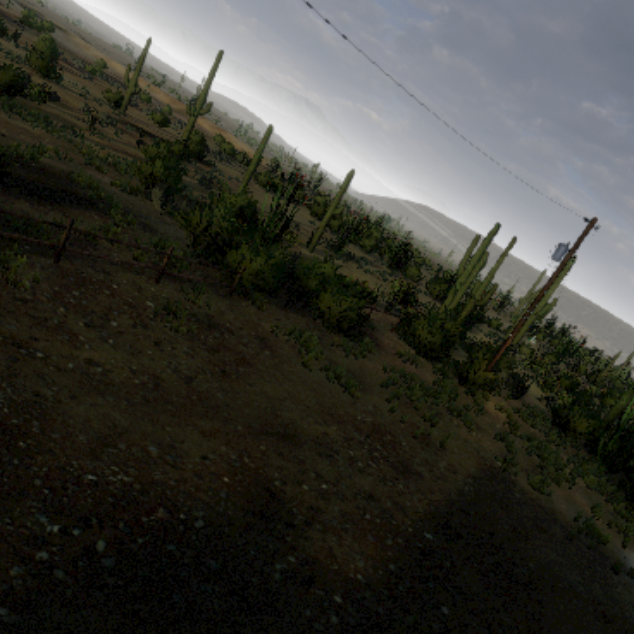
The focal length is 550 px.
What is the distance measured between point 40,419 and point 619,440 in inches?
945

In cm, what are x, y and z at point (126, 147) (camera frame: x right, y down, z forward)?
(-1202, -1048, 3853)

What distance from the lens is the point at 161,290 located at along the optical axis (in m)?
13.7

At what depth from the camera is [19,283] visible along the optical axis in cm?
991

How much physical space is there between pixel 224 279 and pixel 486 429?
10.2 m

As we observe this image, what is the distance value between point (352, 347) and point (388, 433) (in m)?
4.63

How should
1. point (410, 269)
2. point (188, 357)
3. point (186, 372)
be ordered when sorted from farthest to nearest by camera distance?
point (410, 269) → point (188, 357) → point (186, 372)

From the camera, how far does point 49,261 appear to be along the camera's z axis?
11.8 m

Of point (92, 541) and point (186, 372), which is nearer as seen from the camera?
point (92, 541)

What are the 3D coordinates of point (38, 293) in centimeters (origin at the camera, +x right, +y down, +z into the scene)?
(-481, -32, 1017)

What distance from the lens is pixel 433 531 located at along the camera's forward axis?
9.48 m

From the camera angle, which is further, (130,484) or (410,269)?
(410,269)

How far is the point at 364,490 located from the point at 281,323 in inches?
270

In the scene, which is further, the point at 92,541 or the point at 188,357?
the point at 188,357

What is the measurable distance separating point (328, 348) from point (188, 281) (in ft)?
14.5

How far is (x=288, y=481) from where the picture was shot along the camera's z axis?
8.48 metres

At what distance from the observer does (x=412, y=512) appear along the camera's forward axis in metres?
9.87

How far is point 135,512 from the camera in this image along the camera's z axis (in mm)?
6059

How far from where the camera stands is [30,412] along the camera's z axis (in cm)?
690

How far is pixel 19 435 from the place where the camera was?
252 inches

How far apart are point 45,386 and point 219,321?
635 centimetres

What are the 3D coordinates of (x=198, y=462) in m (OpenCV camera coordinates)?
(-1.65, 2.08, 7.67)

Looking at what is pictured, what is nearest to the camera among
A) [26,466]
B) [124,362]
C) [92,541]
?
[92,541]
